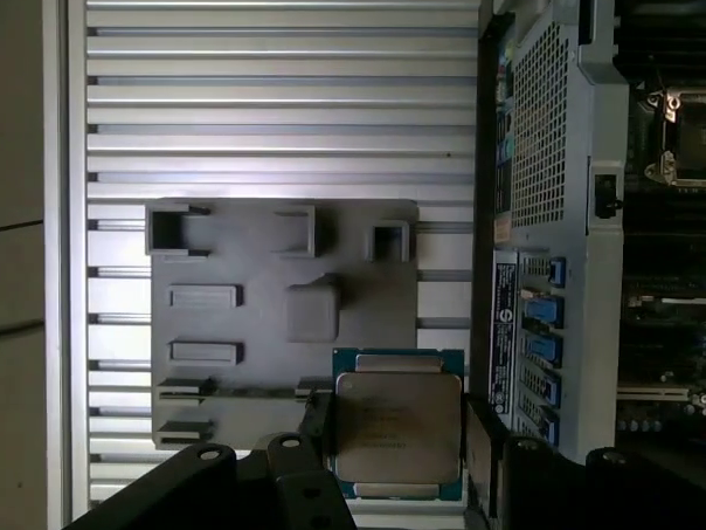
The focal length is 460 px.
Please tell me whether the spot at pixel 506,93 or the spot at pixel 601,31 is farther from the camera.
The spot at pixel 506,93 is the farther one.
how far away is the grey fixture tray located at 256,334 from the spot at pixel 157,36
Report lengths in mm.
Estimated: 259 mm.
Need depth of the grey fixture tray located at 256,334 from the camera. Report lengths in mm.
Somewhere near 380 mm.
